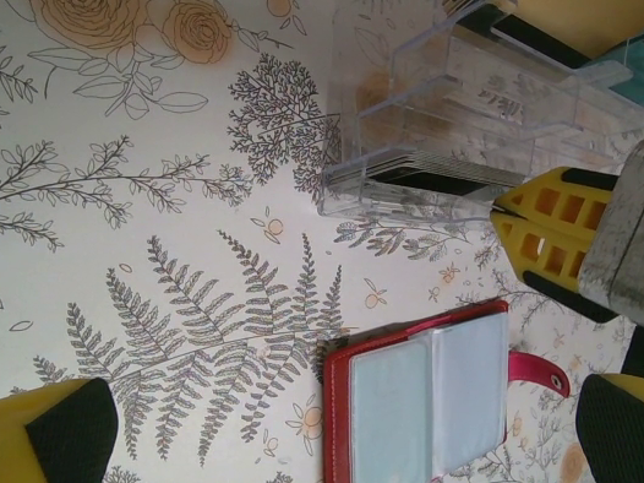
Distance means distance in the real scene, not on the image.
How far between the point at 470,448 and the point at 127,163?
0.880ft

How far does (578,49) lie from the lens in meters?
0.209

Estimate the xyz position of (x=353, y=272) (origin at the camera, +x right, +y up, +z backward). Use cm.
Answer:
(1.7, -1.6, -25.4)

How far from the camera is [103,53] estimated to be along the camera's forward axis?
0.175 metres

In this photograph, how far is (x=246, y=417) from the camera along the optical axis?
8.82 inches

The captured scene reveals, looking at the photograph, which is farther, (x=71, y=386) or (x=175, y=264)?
(x=175, y=264)

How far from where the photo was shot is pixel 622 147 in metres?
0.416

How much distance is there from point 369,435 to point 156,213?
0.161 m

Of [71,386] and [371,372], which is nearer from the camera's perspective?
[71,386]

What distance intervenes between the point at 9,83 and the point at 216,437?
0.161 meters

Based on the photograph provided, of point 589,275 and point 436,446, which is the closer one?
point 589,275

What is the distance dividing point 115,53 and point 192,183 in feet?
0.185

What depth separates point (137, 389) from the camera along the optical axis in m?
0.194

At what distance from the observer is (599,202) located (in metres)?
0.172

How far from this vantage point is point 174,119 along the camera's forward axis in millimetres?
193

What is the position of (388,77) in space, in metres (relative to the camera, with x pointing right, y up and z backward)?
(0.036, 0.089, -0.256)

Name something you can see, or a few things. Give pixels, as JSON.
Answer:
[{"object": "clear hard-plastic tray", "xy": [465, 113]}]

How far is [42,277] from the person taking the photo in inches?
6.75
